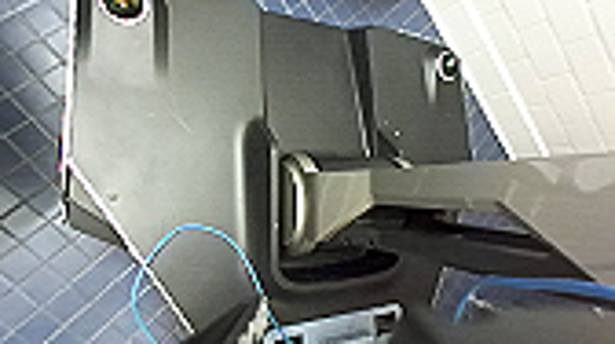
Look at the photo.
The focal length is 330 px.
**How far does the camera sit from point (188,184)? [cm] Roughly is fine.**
39 centimetres, roughly.

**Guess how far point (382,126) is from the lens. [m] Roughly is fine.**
That's 0.54 metres.

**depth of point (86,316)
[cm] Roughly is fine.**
That's 61 centimetres.

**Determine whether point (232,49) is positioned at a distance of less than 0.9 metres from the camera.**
Yep

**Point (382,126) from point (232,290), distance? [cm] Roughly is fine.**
Around 34 centimetres.

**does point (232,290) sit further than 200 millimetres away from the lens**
Yep

